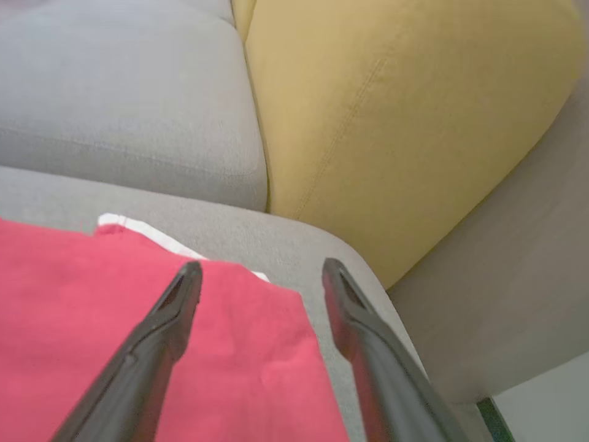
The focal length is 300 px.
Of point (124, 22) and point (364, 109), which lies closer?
point (364, 109)

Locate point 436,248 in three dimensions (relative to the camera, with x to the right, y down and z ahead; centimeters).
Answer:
(25.2, 5.0, 57.0)

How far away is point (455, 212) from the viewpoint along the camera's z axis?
0.494 meters

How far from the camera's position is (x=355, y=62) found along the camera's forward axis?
39.1 centimetres

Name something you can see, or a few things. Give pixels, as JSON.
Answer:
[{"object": "garment", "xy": [48, 331]}]

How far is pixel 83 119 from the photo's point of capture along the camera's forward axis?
1.301 feet

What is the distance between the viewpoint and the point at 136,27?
772mm

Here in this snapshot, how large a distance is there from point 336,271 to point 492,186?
0.466 meters

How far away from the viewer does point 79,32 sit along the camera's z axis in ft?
1.986

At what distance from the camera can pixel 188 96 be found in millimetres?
560

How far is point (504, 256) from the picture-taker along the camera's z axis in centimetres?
48.4

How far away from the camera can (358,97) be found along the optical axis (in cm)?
38.8

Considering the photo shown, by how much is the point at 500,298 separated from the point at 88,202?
576 millimetres

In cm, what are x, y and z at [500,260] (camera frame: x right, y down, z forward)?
(31.1, 6.1, 48.8)

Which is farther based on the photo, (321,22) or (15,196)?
(321,22)

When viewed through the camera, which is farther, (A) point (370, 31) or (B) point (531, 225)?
(B) point (531, 225)

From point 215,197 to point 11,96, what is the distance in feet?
1.011

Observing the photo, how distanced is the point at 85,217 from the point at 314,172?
0.299 meters
